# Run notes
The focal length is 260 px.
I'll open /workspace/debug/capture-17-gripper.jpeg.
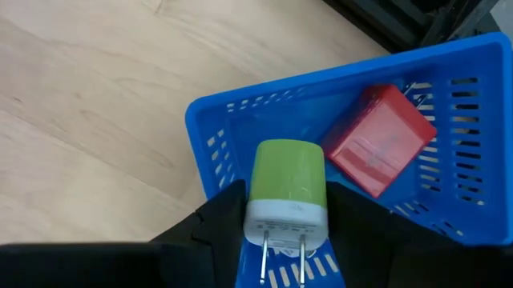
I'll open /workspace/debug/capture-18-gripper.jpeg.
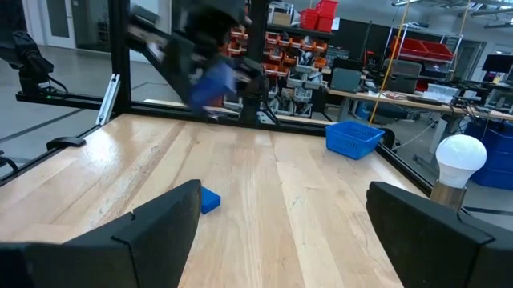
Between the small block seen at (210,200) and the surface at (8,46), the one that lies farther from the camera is the surface at (8,46).
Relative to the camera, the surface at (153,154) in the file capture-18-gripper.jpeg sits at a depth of 53 centimetres.
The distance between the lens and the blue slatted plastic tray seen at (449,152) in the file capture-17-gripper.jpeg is 16 centimetres.
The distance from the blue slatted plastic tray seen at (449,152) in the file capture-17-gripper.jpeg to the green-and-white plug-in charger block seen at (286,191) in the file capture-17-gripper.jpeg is 13 centimetres.
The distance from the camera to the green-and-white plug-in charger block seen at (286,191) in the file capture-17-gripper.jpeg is 8 centimetres.
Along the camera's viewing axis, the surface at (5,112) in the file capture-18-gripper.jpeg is 229 centimetres out.
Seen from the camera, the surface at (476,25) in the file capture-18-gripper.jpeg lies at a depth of 359 centimetres.
